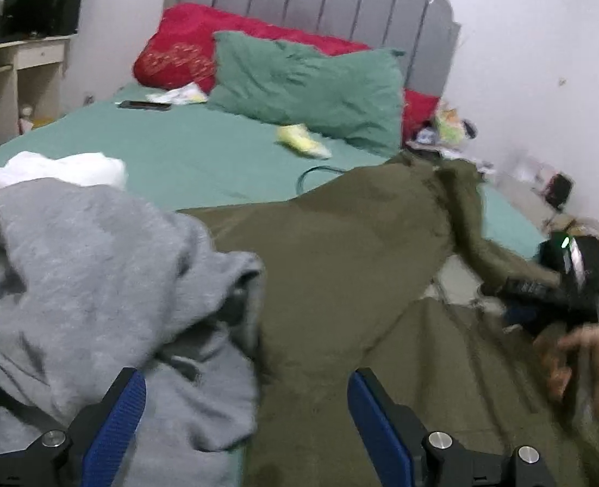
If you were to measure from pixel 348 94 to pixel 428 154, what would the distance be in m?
0.394

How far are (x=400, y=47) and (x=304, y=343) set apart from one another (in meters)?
1.687

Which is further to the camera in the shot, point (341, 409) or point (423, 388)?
point (423, 388)

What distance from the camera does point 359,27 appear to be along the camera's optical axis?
1.380 m

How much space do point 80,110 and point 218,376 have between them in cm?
91.8

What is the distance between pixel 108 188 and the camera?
0.632ft

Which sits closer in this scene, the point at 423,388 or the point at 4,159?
the point at 423,388

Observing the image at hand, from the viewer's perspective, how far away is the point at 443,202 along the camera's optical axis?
0.540 metres

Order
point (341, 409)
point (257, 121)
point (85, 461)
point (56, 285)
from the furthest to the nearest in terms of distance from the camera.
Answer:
point (257, 121), point (341, 409), point (56, 285), point (85, 461)

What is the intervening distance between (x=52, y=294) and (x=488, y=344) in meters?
0.427

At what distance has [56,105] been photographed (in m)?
1.240

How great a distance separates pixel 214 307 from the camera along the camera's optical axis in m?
0.190

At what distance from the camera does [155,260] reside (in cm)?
16.2

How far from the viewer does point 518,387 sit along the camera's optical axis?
300 mm

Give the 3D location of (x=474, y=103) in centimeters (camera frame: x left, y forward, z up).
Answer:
(-107.3, 168.4, 84.9)

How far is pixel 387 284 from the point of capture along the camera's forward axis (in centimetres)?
37.2

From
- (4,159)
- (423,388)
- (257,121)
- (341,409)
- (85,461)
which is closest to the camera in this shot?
(85,461)

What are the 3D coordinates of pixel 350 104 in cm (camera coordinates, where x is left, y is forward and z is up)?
(-16.0, 92.2, 41.0)

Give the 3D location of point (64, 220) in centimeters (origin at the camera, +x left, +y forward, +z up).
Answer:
(12.9, 15.3, 1.6)

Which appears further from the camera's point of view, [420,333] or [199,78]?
[199,78]

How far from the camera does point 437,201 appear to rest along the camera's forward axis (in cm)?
53.4

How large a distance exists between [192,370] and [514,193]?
2.292 metres

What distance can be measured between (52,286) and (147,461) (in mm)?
94
